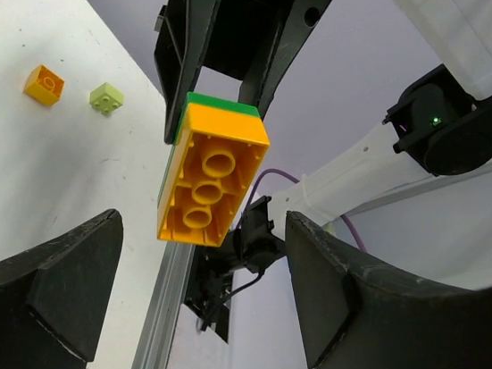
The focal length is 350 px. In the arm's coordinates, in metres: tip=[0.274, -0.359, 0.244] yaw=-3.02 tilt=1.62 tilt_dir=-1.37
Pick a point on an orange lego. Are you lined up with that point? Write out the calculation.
Orange lego: at (222, 139)
Spot straight below the gripper: (171, 231)
Offset right in the picture ~ -0.021 m, ignoring height (the point only appears right of the landing spot because of the viewpoint)
Offset up in the picture ~ 0.014 m
Picture right, in the arm's axes = (cos(yaw), sin(yaw)) = (cos(-3.02), sin(-3.02)) = (-0.993, -0.121)
Picture up, in the arm's axes = (-sin(yaw), cos(yaw)) = (0.121, -0.993)
Move = offset right * picture right + offset up * picture up = -0.021 * (-0.993, -0.121) + 0.014 * (0.121, -0.993) = (0.023, -0.011) m
Goal = tip + move = (0.274, -0.359) + (0.023, -0.011) = (0.297, -0.370) m
Distance to move = sqrt(0.023**2 + (-0.011)**2) = 0.025 m
Lined up (within 0.02 m)? 0.025 >= 0.02, so no
